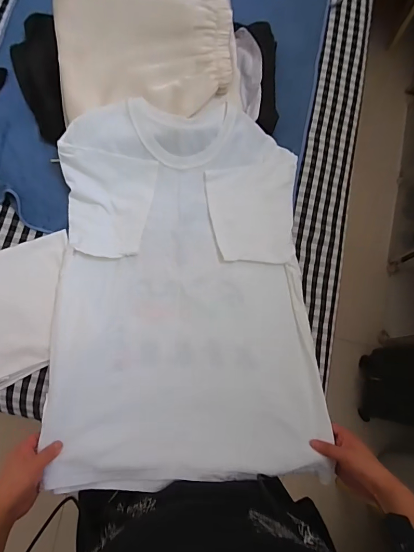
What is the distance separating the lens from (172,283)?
0.589m

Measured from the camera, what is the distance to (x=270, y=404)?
530 millimetres

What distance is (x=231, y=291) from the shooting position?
594mm

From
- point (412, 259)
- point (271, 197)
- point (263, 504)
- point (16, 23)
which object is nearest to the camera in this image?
point (263, 504)

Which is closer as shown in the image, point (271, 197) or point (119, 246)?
point (119, 246)

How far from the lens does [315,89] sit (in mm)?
788

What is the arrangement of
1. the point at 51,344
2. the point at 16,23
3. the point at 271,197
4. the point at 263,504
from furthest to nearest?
the point at 16,23
the point at 271,197
the point at 51,344
the point at 263,504

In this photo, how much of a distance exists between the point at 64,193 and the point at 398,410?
1.298 metres

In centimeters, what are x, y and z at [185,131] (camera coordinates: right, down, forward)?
(-4.2, -25.0, 62.6)

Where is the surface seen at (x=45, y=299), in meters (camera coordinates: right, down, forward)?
(-0.282, 0.043, 0.547)

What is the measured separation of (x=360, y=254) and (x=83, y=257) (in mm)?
1440

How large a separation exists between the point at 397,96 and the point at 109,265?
6.204 ft

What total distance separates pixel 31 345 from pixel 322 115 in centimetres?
74.9

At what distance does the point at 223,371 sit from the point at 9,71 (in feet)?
2.425

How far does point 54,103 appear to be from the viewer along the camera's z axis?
2.129 ft

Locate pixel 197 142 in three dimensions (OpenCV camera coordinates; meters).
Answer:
(-0.022, -0.236, 0.636)

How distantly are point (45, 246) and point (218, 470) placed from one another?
1.627 ft

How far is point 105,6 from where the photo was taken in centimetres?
61.9

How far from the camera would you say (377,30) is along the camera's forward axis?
6.186 feet

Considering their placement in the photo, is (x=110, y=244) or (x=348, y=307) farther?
(x=348, y=307)

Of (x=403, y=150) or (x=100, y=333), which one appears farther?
(x=403, y=150)

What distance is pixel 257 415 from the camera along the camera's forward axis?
0.524 meters

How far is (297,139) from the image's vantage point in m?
0.726
